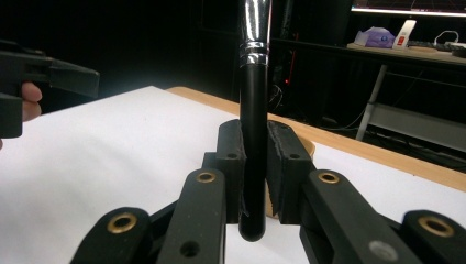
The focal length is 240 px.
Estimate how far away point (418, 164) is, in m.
0.399
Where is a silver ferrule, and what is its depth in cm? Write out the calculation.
Pixel: (254, 13)
Endpoints: (241, 33), (268, 33)
Size in the image = 268 - 241 = 27 px
True size ≈ 1.0 cm
Depth = focal length · true size / size in the image = 240 · 1.0 / 27 = 8.9 cm
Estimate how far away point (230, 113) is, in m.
0.509
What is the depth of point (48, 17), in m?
0.843
